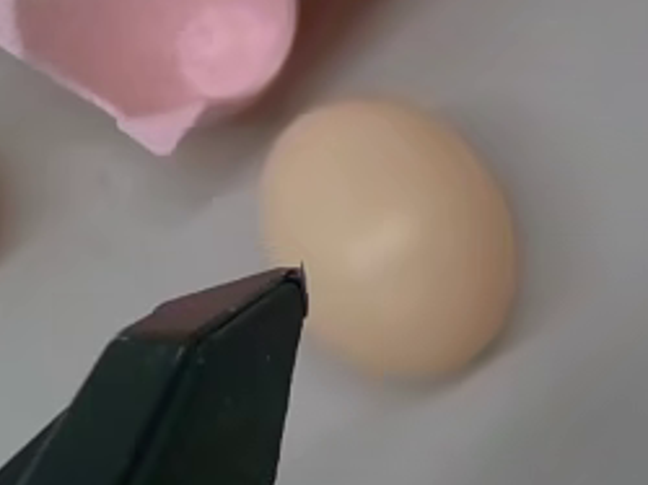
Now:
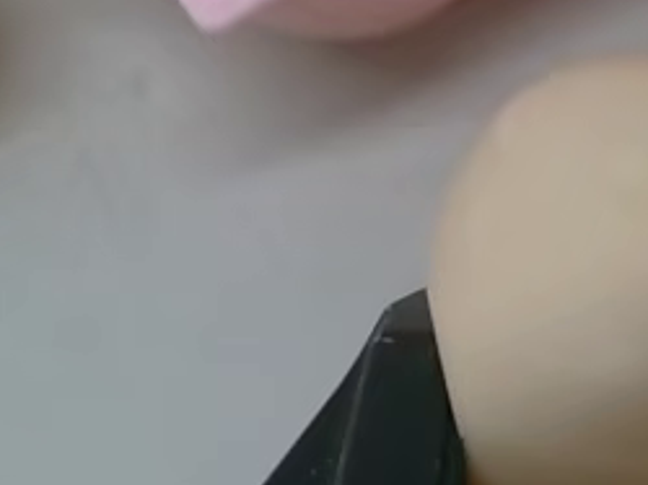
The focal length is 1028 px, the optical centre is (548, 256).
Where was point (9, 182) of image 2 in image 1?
[49, 266]
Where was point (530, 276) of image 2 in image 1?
[374, 235]
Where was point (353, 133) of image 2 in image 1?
[248, 171]
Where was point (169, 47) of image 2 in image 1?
[111, 151]
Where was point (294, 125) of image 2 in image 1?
[210, 177]
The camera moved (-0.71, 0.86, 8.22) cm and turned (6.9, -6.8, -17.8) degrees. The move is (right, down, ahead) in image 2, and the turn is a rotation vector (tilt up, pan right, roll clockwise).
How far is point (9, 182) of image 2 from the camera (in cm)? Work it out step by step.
Same point in image 1: (49, 266)
Lens distortion: too large to triangulate
Depth ≈ 12.0 cm
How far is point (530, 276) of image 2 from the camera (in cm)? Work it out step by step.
Same point in image 1: (374, 235)
Lens distortion: small
Corrected for the turn = (374, 235) rotated by (-6.9, 6.8, 17.8) degrees = (491, 324)
Parallax in y = 324 - 276 = 48 px
Pixels from centre = 324 - 256 = 68 px
Depth = (focal length · move down - pixels from centre · move ahead) / parallax = (1028 · 0.86 - 68 · 8.22) / 48 = (884.08 - 558.96) / 48 = 325.12 / 48 = 6.8 cm
